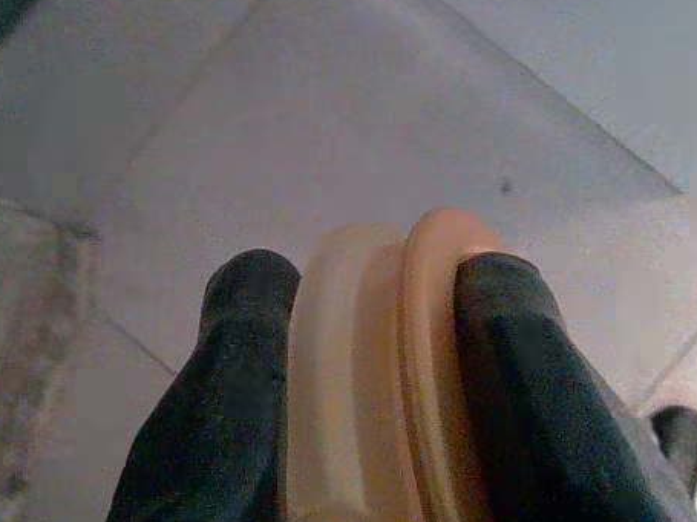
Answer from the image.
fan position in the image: No fan in view.
distance between the pale orange-rimmed container at (389, 400) and the point at (259, 81) (cm): 60.6
